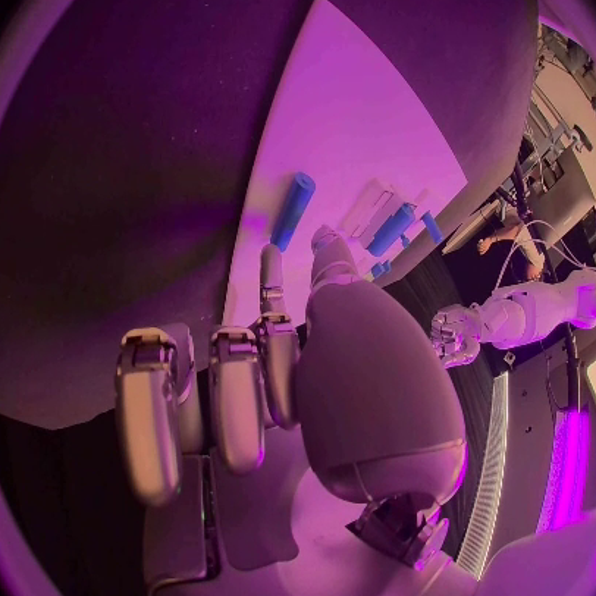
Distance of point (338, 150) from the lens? About 115 mm
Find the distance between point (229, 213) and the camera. About 121 mm
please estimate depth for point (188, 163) About 82 mm
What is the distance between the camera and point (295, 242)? About 178 mm
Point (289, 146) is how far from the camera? About 98 mm
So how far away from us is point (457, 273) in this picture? About 2132 mm
